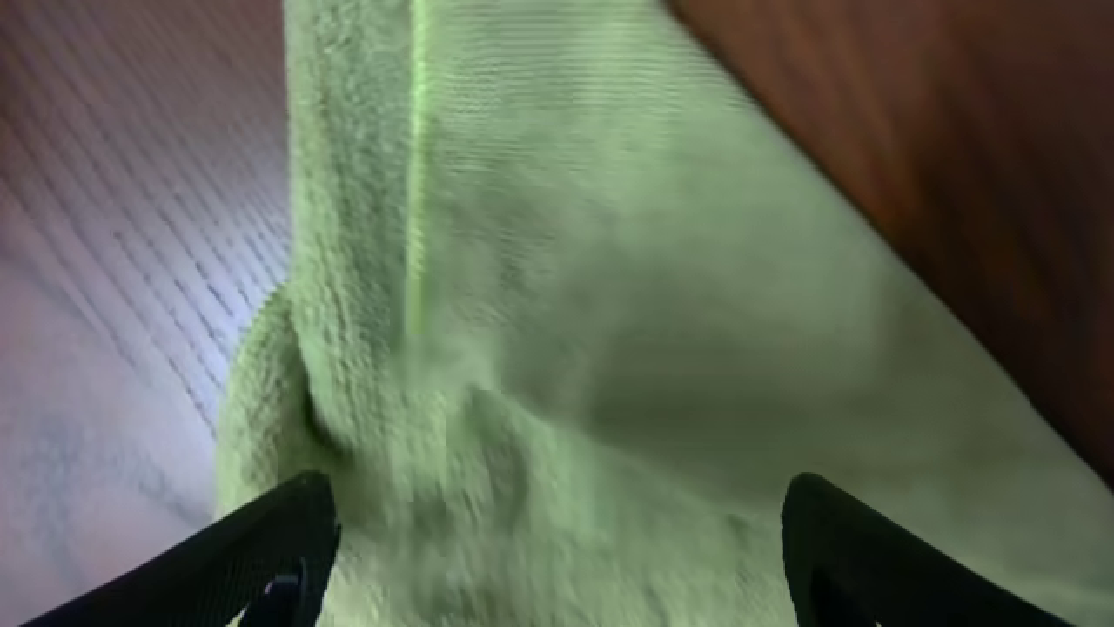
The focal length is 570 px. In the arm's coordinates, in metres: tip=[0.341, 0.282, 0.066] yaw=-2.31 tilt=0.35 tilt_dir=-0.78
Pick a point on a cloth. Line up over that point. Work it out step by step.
Cloth: pixel (575, 331)
Spot straight below the gripper: (549, 405)
Offset right in the image: about 0.008 m
Offset up in the image: about 0.022 m
Image right, in the arm's axes = (cos(yaw), sin(yaw)) = (cos(-2.31), sin(-2.31)) = (-0.674, -0.739)
Image up, in the arm's axes = (-sin(yaw), cos(yaw)) = (0.739, -0.674)
Move = offset right * image right + offset up * image up = 0.008 * (-0.674, -0.739) + 0.022 * (0.739, -0.674) = (0.011, -0.021) m
New position = tip + move = (0.341, 0.282) + (0.011, -0.021) = (0.352, 0.261) m
Distance to move = sqrt(0.011^2 + (-0.021)^2) = 0.024 m
Lined up already (within 0.02 m)? 0.024 >= 0.02, so no
